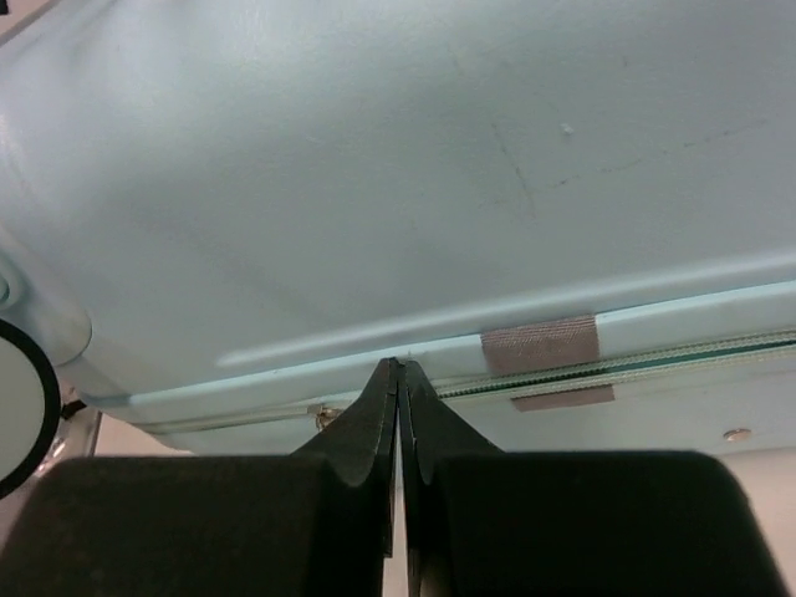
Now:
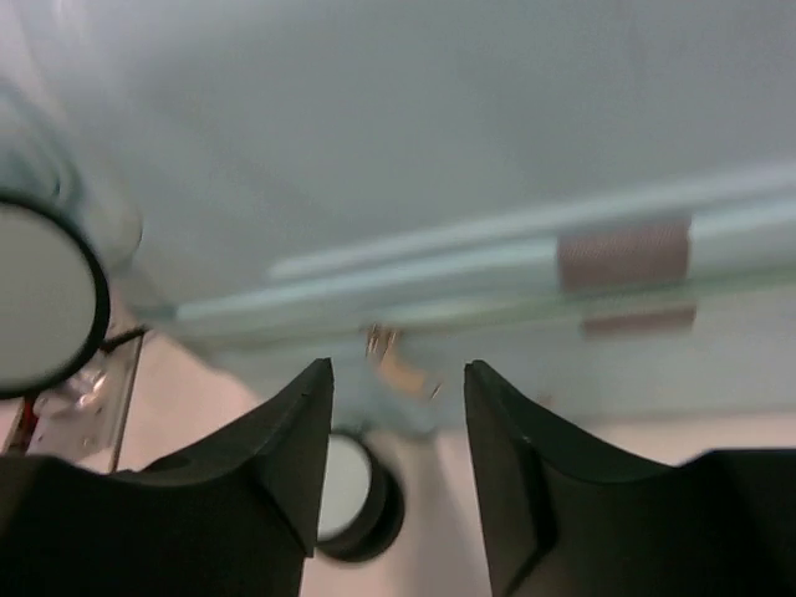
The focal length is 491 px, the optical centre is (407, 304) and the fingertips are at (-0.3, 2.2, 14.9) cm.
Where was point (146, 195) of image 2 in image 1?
[96, 303]
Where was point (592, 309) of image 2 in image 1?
[519, 386]
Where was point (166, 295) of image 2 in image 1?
[118, 386]
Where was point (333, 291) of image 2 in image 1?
[281, 382]
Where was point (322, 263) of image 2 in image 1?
[270, 355]
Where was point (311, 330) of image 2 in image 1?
[261, 413]
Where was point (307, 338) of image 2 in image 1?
[258, 421]
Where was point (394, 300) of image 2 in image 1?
[341, 384]
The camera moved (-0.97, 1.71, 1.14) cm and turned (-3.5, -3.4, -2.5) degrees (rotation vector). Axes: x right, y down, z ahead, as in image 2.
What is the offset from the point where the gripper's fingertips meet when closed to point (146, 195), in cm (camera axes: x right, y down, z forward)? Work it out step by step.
Match in image 1: (96, 303)
Lens distortion: small
Without the rotation = (96, 303) rotated by (3.5, 3.4, 2.5) degrees = (136, 261)
Parallax in y = 261 - 195 = 66 px
Pixels from centre = 261 - 304 = -43 px
Depth = (focal length * move down - pixels from centre * move ahead) / parallax = (491 * 1.71 - (-43) * 1.14) / 66 = (839.61 - (-49.02)) / 66 = 888.63 / 66 = 13.5 cm
Right of the camera = (x - centre x) * depth / focal length = (146 - 407) * 13.5 / 491 = -7.2 cm
Down from the camera = (y - centre y) * depth / focal length = (195 - 304) * 13.5 / 491 = -3.0 cm
Offset = (right, down, depth) - fingertips = (-7.2, -3.0, 13.5) - (-0.3, 2.2, 14.9) = (-6.9, -5.2, -1.4) cm
Between the fingers? no
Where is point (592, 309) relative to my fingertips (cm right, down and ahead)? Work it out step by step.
Match in image 1: (519, 386)
Lens distortion: small
Without the rotation = (519, 386) rotated by (3.5, 3.4, 2.5) degrees = (546, 362)
Parallax in y = 362 - 309 = 53 px
Pixels from centre = 362 - 304 = 58 px
Depth = (focal length * move down - pixels from centre * move ahead) / parallax = (491 * 1.71 - 58 * 1.14) / 53 = (839.61 - 66.12) / 53 = 773.49 / 53 = 14.6 cm
Right of the camera = (x - centre x) * depth / focal length = (592 - 407) * 14.6 / 491 = 5.5 cm
Down from the camera = (y - centre y) * depth / focal length = (309 - 304) * 14.6 / 491 = 0.1 cm
Offset = (right, down, depth) - fingertips = (5.5, 0.1, 14.6) - (-0.3, 2.2, 14.9) = (5.8, -2.1, -0.3) cm
Between the fingers? no
